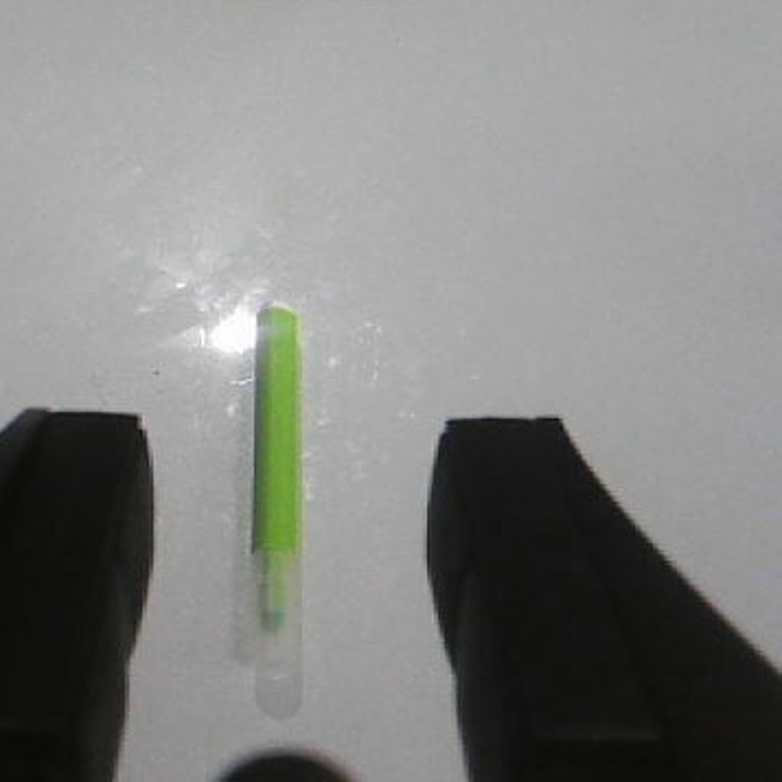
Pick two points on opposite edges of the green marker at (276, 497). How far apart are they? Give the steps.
Real size ≈ 12.9 cm
Edges: (276, 305), (276, 673)
Size in the image = 673 - 305 = 368 px
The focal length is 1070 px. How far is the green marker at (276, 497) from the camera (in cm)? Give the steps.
Depth = focal length * real size / size in the image = 1070 * 12.9 / 368 = 37.5 cm
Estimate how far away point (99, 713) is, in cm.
8.5
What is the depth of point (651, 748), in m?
0.071
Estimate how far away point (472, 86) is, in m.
0.488
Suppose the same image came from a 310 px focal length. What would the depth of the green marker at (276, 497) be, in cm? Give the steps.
Depth = focal length * real size / size in the image = 310 * 12.9 / 368 = 10.9 cm
